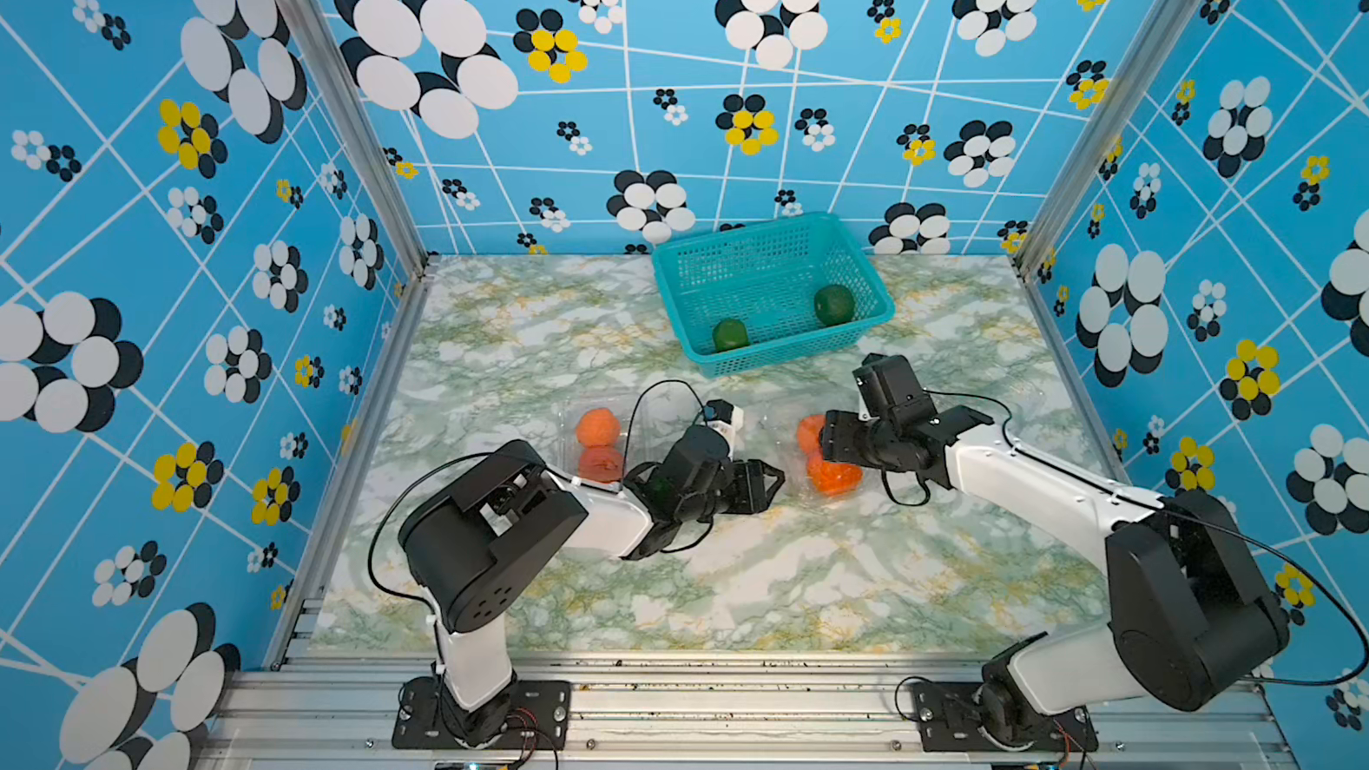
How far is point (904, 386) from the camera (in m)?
0.715
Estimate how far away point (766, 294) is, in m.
1.170
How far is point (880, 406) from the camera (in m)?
0.729
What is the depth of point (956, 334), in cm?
111.6
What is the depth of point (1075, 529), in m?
0.505
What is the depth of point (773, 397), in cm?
104.2
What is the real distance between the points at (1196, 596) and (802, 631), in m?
0.460
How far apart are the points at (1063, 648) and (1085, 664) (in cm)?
2.4
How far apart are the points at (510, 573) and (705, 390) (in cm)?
59.6
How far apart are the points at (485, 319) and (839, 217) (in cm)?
66.9
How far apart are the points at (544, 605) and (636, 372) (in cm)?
38.3
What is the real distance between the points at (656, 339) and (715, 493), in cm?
37.7
